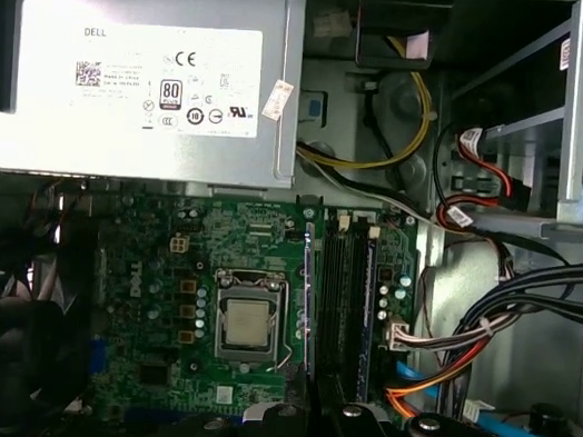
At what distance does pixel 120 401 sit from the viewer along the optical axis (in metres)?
0.325

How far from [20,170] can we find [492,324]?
0.860ft

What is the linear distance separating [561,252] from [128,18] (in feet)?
0.873

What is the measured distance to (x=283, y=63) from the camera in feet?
0.569

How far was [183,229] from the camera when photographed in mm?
316

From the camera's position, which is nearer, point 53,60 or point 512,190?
point 53,60

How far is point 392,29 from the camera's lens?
176 mm

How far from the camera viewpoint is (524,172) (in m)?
0.323

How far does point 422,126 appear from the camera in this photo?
271 mm

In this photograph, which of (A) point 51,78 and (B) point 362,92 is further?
(B) point 362,92

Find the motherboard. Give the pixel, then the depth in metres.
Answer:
[152,305], 0.321 metres

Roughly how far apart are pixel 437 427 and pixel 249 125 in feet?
0.405

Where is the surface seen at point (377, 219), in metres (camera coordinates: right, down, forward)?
(0.062, 0.001, 0.318)

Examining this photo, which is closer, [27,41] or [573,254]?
[27,41]

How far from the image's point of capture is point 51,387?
0.775ft

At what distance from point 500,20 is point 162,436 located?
0.691 feet

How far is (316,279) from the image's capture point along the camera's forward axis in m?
0.317

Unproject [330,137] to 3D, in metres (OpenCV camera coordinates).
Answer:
(0.029, -0.060, 0.326)
